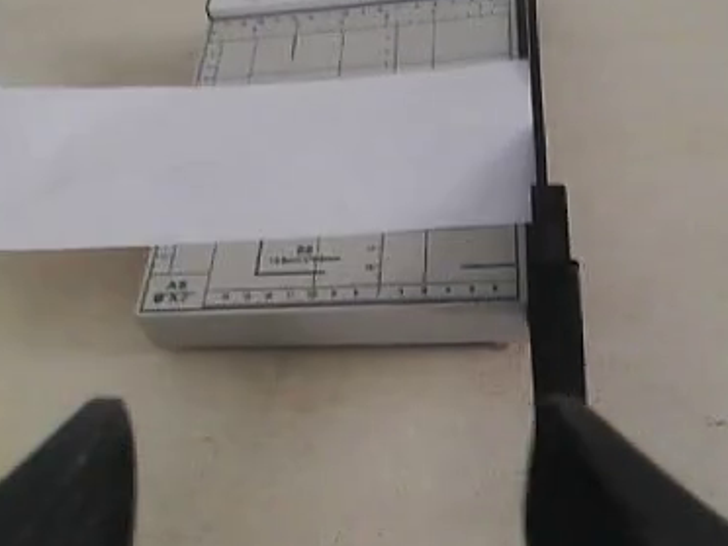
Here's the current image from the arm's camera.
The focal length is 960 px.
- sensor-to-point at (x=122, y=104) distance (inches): 20
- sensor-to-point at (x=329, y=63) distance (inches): 20
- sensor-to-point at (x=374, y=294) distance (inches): 17
